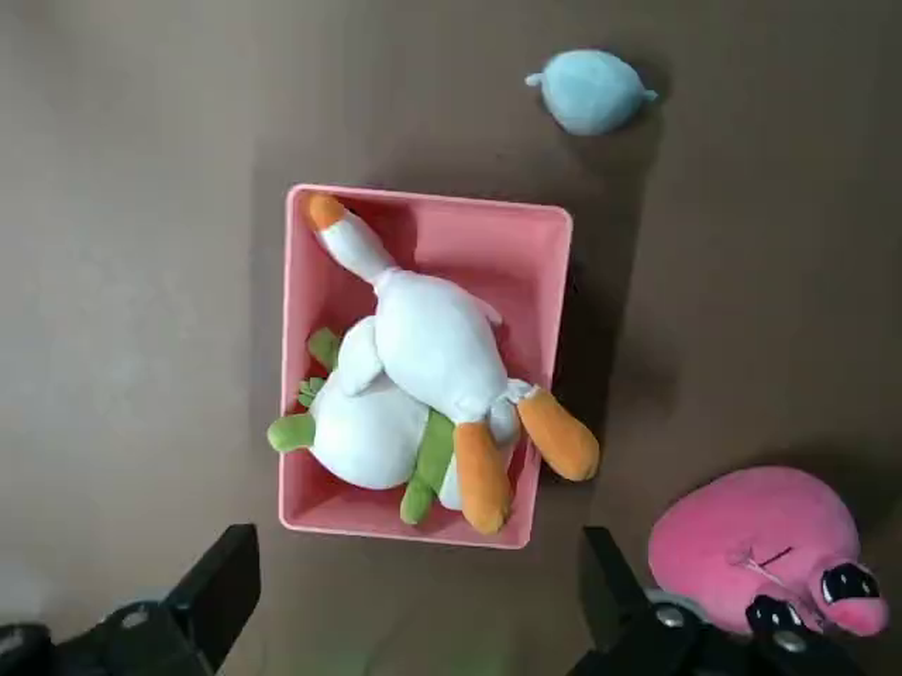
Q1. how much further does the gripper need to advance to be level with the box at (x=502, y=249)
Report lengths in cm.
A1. 42 centimetres or so.

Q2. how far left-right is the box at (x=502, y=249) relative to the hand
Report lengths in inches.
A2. Just about 2 inches right.

